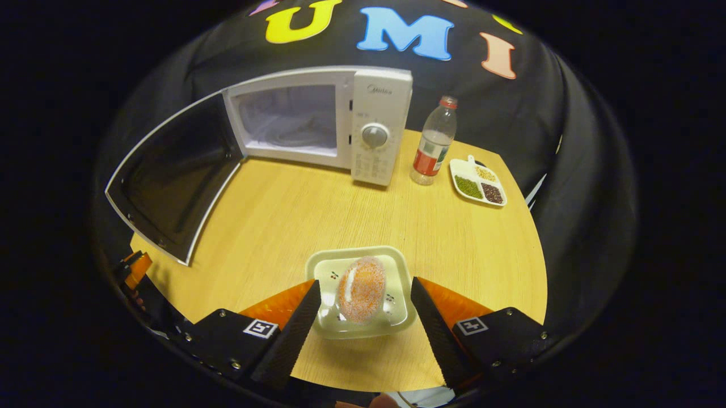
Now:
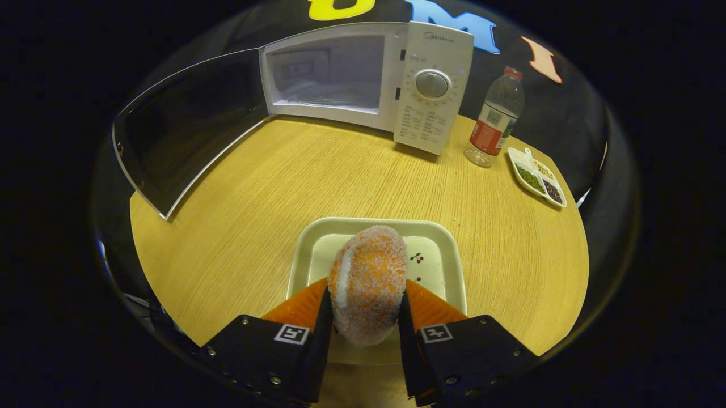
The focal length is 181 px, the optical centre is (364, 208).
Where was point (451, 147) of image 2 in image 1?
[399, 171]
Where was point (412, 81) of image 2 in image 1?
[359, 135]
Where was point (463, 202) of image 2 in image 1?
[407, 221]
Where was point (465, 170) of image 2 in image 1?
[410, 192]
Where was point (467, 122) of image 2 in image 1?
[414, 135]
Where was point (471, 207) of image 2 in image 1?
[413, 224]
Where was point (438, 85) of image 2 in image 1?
[379, 137]
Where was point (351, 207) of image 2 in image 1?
[329, 238]
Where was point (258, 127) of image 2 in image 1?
[237, 171]
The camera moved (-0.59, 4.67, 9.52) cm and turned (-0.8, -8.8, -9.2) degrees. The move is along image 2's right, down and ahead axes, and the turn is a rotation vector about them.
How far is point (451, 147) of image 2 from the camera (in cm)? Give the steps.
Match in image 1: (399, 171)
Lens distortion: too large to triangulate
Estimated depth ≈ 28.7 cm
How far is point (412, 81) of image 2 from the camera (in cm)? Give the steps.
Match in image 1: (359, 135)
Lens distortion: too large to triangulate
Estimated depth ≈ 16.7 cm
